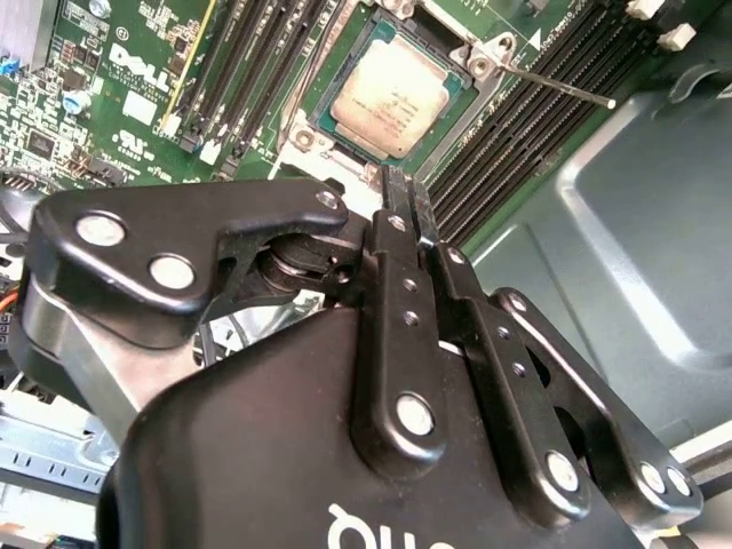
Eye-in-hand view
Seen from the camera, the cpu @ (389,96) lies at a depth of 20.3 centimeters.
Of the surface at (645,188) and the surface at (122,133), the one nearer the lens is the surface at (645,188).
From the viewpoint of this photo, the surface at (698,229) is 15.9 centimeters away.
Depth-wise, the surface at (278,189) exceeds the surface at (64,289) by 4.0 centimeters.
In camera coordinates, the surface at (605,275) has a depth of 18.0 centimeters.
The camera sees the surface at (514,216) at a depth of 24.8 centimeters.
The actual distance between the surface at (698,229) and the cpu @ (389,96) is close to 13.2 centimeters.
